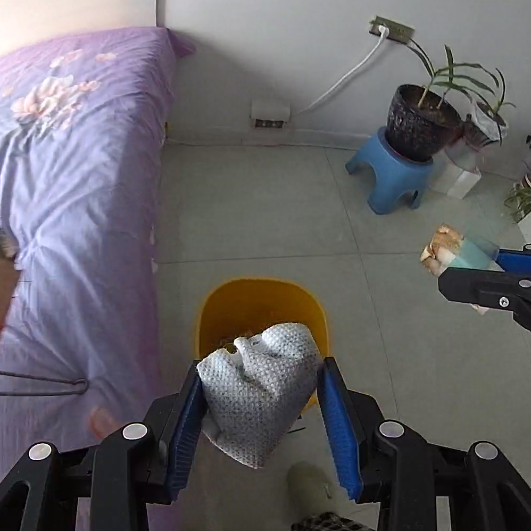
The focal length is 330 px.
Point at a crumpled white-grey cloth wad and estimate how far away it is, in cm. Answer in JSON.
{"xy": [259, 389], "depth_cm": 10.0}
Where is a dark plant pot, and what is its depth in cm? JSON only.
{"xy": [419, 120], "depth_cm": 81.0}
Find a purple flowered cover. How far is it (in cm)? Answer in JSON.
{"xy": [52, 160], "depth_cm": 46.0}
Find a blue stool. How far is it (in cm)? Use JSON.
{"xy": [393, 176], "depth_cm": 101.5}
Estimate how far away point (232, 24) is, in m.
0.745
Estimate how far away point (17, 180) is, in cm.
44.2
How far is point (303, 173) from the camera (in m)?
1.178
